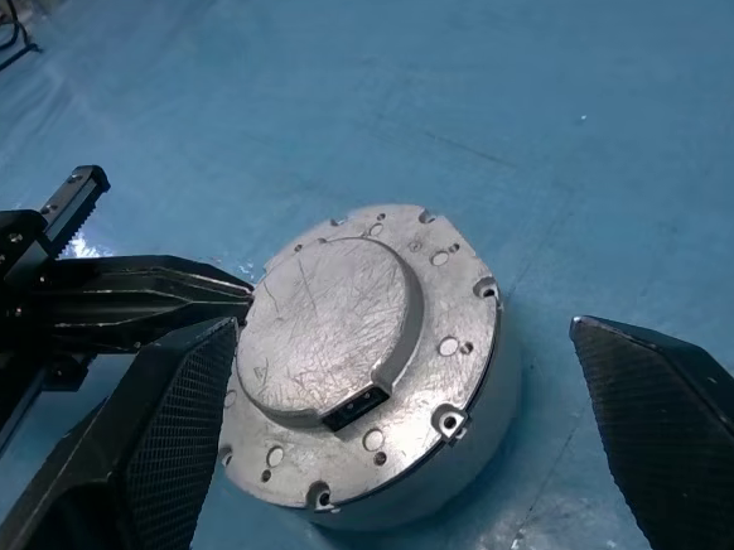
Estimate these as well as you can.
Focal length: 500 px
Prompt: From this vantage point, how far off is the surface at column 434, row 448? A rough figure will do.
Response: 11 centimetres

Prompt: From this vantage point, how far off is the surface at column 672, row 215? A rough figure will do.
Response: 16 centimetres

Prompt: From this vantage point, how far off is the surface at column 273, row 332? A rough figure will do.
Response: 14 centimetres

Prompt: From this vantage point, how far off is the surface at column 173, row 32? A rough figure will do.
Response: 45 centimetres

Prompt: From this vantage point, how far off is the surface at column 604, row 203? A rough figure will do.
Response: 18 centimetres

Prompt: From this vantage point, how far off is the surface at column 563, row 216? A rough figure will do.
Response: 18 centimetres

